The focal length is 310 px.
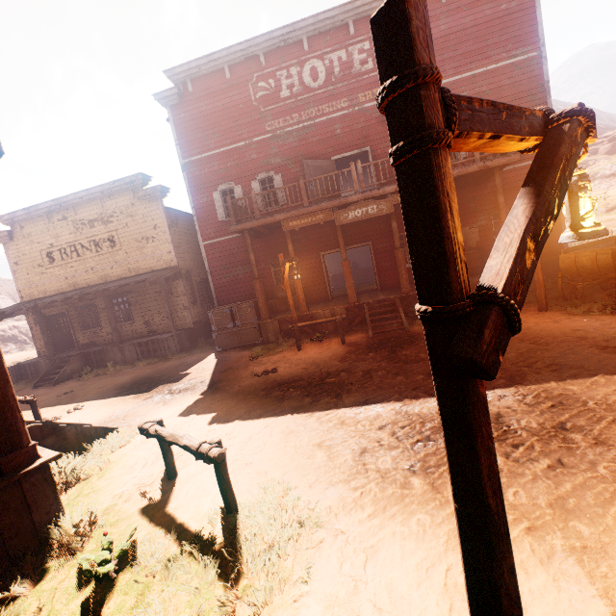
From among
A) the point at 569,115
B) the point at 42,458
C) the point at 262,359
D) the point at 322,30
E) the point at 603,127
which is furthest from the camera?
the point at 603,127

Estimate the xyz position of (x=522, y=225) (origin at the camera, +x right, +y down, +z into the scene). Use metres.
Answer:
(0.89, -0.34, 1.28)

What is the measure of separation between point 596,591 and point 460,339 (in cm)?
247

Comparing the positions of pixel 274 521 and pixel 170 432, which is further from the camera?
pixel 170 432

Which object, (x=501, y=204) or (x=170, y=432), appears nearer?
(x=170, y=432)

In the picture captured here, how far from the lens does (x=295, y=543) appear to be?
297 centimetres

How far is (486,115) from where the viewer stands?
1.32m

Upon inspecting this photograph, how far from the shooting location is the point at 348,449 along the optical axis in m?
4.29

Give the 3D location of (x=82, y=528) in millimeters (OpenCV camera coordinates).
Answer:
(-2629, 2573, 3588)

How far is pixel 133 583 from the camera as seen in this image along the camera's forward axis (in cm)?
289

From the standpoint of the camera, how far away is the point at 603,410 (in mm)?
3984

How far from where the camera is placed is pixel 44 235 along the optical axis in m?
16.7

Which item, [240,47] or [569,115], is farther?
[240,47]

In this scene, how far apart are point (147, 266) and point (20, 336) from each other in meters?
37.5

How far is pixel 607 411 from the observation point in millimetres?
3953

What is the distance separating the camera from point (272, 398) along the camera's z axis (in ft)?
22.0

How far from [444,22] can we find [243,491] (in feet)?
57.3

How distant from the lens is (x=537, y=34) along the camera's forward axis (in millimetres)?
12016

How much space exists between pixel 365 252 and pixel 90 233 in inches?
742

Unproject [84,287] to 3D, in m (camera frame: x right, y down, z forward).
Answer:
(-12.10, -1.12, 16.66)

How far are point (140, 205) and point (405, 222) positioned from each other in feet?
57.6

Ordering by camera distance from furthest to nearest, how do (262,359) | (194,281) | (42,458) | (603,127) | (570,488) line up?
(603,127), (194,281), (262,359), (42,458), (570,488)

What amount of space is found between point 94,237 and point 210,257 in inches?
255
